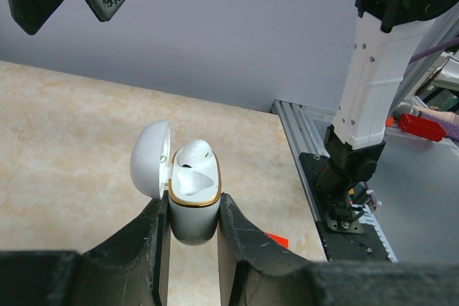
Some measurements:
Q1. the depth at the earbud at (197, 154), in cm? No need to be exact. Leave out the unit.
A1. 13

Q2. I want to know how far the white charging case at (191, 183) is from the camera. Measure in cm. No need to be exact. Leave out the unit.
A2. 12

